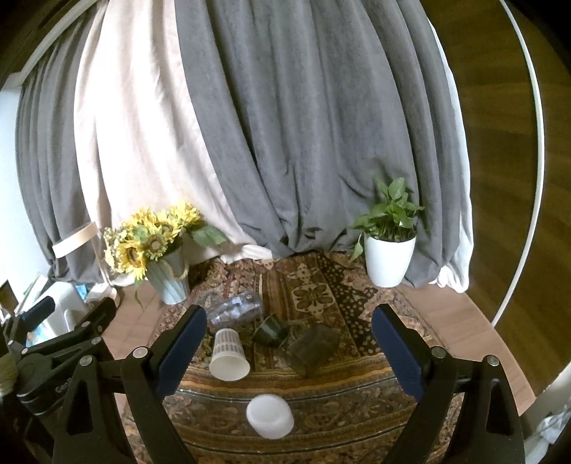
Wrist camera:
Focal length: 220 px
Query: What's the camera's distance to the spot at column 159, row 200? Answer in m.
Result: about 0.556 metres
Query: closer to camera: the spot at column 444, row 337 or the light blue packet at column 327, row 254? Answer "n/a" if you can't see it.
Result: n/a
Query: Looking at this photo, what's the depth of the patterned rug at column 321, row 421? Answer in m. Answer "n/a" if you can't see it.
Result: about 0.263 metres
